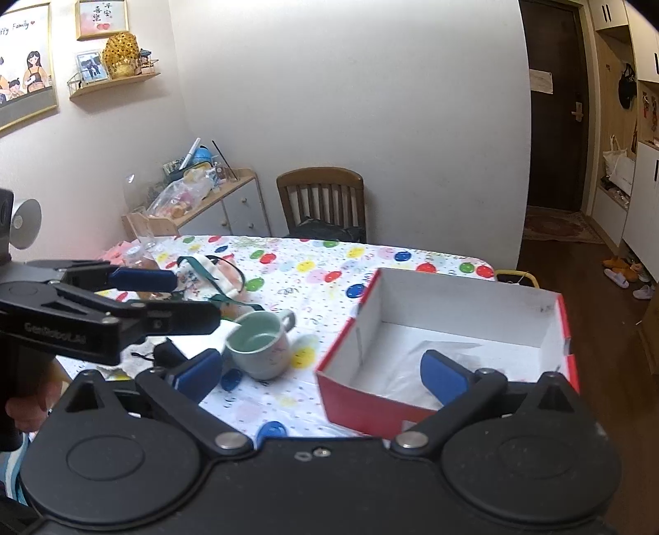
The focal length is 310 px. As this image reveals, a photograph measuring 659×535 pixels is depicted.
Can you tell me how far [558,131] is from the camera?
1.863 meters

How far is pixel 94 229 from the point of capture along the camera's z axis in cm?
96.0

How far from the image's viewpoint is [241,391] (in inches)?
16.39

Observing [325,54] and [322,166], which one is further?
[322,166]

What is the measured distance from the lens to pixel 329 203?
139.1 centimetres

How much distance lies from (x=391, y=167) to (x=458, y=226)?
0.395m

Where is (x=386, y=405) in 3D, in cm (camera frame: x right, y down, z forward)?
(5.9, 11.7, 26.8)

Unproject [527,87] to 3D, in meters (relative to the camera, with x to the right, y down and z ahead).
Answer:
(0.788, -0.746, 0.808)

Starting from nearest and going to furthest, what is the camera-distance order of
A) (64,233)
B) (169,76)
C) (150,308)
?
1. (150,308)
2. (64,233)
3. (169,76)

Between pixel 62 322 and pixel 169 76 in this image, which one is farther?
pixel 169 76

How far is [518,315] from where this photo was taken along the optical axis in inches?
14.69

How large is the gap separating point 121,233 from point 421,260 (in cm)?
117.1

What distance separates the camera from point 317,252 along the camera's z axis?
72.9 centimetres

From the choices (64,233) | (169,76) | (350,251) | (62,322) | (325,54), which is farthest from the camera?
(169,76)

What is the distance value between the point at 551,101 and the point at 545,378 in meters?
2.982

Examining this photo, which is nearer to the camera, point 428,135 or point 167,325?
point 167,325

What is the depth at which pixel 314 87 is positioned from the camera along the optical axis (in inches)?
43.86

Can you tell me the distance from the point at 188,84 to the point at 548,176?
2.888 metres

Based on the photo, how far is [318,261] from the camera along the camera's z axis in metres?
0.688

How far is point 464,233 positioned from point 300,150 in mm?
832

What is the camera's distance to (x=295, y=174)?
4.426 feet

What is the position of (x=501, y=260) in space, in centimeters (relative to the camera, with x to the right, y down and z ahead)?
(83.9, -9.7, 126.9)

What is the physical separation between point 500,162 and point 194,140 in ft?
4.886
